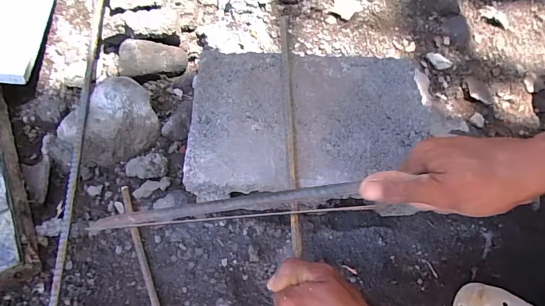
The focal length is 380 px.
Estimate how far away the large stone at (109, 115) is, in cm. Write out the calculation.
Endpoints: (56, 128), (159, 128)
Actual size ≈ 14.8 cm
Size in pixels = 159 - 56 = 103 px
Distance from the camera = focal length * actual size / size in pixels = 380 * 14.8 / 103 = 54.6 cm
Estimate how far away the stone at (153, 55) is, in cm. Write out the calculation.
Endpoints: (118, 57), (188, 59)
Actual size ≈ 11.3 cm
Size in pixels = sqrt((188 - 118)^2 + (59 - 57)^2) = 70 px
Distance from the camera = focal length * actual size / size in pixels = 380 * 11.3 / 70 = 61.3 cm
